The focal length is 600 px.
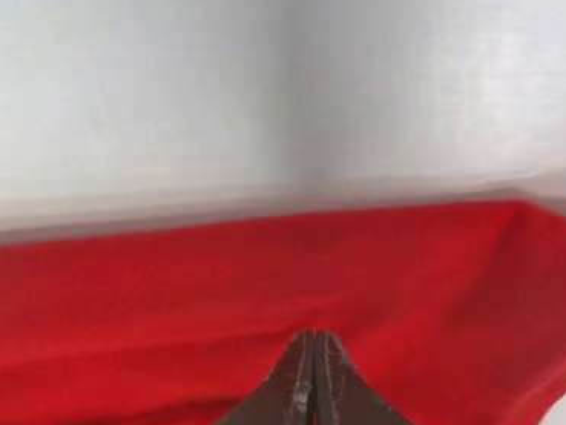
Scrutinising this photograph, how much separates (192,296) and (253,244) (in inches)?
0.95

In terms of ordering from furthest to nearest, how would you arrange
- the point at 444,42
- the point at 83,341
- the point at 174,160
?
the point at 83,341 → the point at 174,160 → the point at 444,42

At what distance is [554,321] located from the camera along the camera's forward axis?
5.64 inches

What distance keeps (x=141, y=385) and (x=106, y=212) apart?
6.4 cm

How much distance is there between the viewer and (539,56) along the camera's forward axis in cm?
13.0

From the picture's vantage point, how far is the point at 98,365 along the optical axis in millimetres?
192

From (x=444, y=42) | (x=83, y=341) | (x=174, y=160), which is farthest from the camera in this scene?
(x=83, y=341)

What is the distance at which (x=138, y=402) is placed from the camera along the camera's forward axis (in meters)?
0.201

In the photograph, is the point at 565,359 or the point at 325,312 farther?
the point at 325,312

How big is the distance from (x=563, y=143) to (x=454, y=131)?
2.6cm

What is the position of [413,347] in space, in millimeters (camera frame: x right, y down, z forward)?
(39, 40, 174)

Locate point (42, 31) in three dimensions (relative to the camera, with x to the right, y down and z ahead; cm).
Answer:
(-5.3, -4.0, 14.0)

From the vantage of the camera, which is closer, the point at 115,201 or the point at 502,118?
the point at 502,118

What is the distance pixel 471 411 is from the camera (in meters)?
0.172

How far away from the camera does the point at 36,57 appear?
0.144 meters

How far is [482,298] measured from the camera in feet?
0.521

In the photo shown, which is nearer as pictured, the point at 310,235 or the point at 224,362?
the point at 310,235

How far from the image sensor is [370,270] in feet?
0.532

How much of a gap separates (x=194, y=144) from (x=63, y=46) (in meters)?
0.036

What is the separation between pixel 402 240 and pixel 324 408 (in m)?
0.074

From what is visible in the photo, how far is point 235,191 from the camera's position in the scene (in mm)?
158

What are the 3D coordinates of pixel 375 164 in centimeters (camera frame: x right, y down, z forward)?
(2.3, -1.2, 14.9)

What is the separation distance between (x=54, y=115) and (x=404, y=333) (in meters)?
0.110
